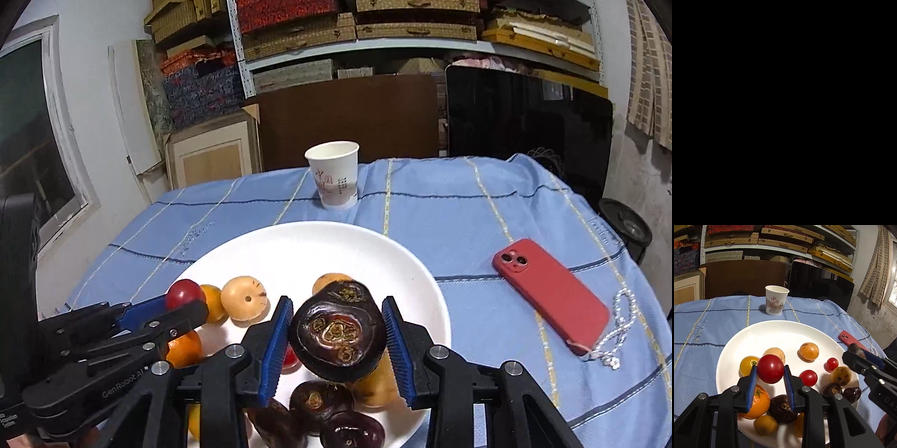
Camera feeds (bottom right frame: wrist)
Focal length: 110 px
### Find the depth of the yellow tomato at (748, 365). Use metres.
Around 0.147 metres.

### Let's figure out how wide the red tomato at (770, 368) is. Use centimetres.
Around 2.9 centimetres across.

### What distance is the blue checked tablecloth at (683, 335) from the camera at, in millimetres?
I'd estimate 222 millimetres.

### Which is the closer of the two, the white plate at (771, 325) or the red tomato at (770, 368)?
It looks like the red tomato is nearer.

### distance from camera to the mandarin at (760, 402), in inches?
4.3 inches or so.

